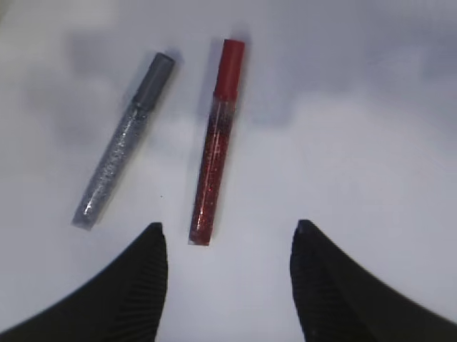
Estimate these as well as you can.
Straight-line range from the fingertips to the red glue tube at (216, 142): 92 millimeters.
